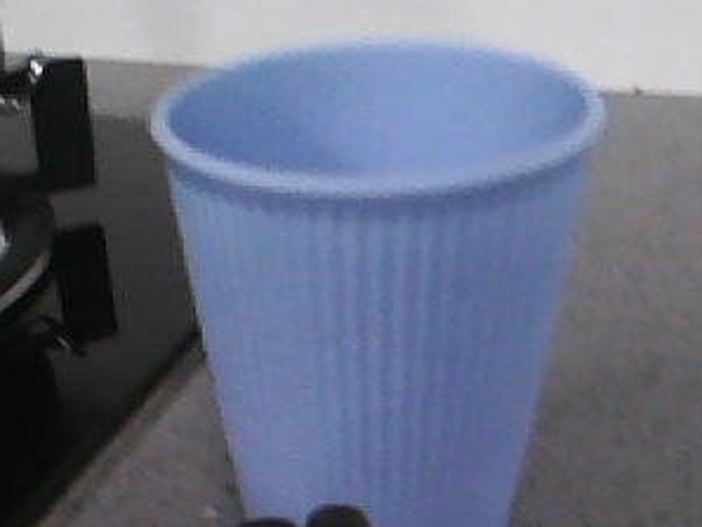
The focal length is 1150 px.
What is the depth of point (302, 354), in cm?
20.5
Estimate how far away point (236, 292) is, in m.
0.206
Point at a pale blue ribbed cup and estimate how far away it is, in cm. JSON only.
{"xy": [375, 194], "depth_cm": 18.1}
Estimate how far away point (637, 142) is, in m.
0.481
